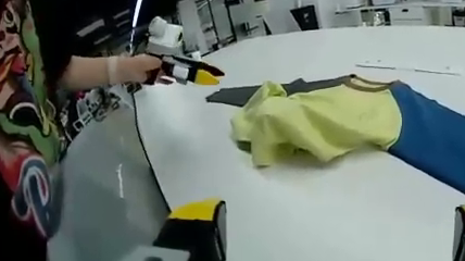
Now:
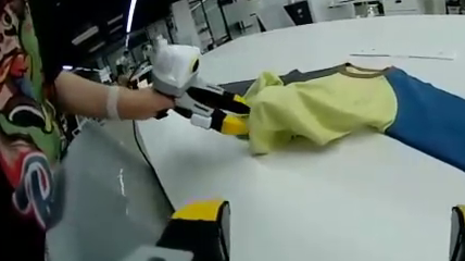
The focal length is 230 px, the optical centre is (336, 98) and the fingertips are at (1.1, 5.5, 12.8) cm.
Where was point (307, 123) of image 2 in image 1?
[310, 138]
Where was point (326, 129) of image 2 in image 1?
[329, 145]
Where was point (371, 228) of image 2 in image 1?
[370, 247]
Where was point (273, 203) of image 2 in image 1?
[273, 217]
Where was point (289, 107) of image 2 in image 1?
[292, 121]
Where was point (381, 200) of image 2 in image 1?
[382, 220]
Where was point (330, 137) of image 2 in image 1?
[333, 154]
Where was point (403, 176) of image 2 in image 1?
[404, 197]
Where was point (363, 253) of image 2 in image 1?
out of view
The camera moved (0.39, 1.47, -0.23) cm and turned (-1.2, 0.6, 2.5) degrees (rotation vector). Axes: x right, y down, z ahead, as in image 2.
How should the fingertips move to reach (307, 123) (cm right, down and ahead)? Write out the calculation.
Same point in image 1: (310, 138)
Lens distortion: small
With the camera's turn undone = (310, 138) rotated by (1.2, -0.6, -2.5) degrees = (309, 134)
Disparity in y = 134 - 123 = 11 px
Pixels from centre = 134 - 98 = 36 px
Depth = (focal length * move down - pixels from centre * move ahead) / disparity = (230 * 1.47 - 36 * (-0.23)) / 11 = (338.1 - (-8.28)) / 11 = 346.38 / 11 = 31.5 cm
Right of the camera = (x - centre x) * depth / focal length = (307 - 336) * 31.5 / 230 = -4.0 cm
Down from the camera = (y - centre y) * depth / focal length = (123 - 98) * 31.5 / 230 = 3.4 cm
From the fingertips = (right, down, depth) - fingertips = (-4.0, 3.4, 31.5) - (1.1, 5.5, 12.8) = (-5.1, -2.1, 18.7) cm
Would closing now pinch that exact spot? no
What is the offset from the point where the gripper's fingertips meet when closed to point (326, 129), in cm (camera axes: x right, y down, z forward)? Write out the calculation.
Same point in image 1: (329, 145)
Lens distortion: small
With the camera's turn undone = (329, 145) rotated by (1.2, -0.6, -2.5) degrees = (329, 140)
Disparity in y = 140 - 129 = 11 px
Pixels from centre = 140 - 98 = 42 px
Depth = (focal length * move down - pixels from centre * move ahead) / disparity = (230 * 1.47 - 42 * (-0.23)) / 11 = (338.1 - (-9.66)) / 11 = 347.76 / 11 = 31.6 cm
Right of the camera = (x - centre x) * depth / focal length = (326 - 336) * 31.6 / 230 = -1.4 cm
Down from the camera = (y - centre y) * depth / focal length = (129 - 98) * 31.6 / 230 = 4.3 cm
From the fingertips = (right, down, depth) - fingertips = (-1.4, 4.3, 31.6) - (1.1, 5.5, 12.8) = (-2.5, -1.2, 18.8) cm
Would closing now pinch that exact spot? no
